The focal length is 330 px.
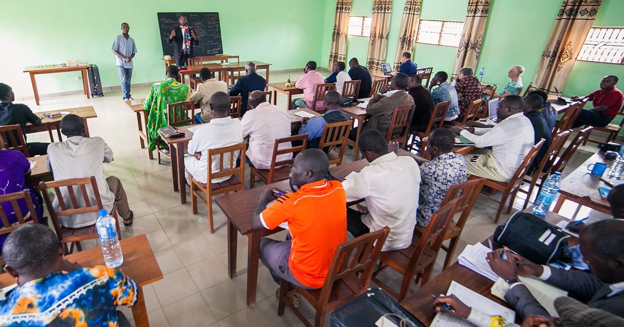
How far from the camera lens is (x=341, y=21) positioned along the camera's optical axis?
989cm

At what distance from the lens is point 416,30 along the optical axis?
8.38m

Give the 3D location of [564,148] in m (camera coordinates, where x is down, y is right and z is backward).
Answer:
(-0.26, 4.29, -5.61)

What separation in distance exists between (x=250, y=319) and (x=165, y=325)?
534 millimetres

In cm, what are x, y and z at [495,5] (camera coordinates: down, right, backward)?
(-329, 384, -690)

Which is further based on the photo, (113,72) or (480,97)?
(113,72)

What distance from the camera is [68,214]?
208cm

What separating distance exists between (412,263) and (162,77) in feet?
25.6

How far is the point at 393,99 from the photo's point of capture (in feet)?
13.3

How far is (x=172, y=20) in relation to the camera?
298 inches

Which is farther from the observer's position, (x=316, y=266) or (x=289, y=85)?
(x=289, y=85)

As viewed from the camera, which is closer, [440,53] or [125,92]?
[125,92]

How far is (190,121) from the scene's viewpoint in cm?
397

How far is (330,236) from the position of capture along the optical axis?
170 cm

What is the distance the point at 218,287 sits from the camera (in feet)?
7.97

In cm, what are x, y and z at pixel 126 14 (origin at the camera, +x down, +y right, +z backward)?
(-316, -394, -702)

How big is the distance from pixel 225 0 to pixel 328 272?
8.35 meters

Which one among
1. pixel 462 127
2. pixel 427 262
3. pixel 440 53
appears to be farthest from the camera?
pixel 440 53

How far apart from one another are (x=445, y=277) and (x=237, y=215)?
1.21m

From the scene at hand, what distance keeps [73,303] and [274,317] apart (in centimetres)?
139

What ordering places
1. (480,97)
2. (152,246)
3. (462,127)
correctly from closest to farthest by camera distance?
(152,246) < (462,127) < (480,97)

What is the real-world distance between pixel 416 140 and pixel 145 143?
414cm

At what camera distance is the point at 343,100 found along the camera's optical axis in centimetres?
480
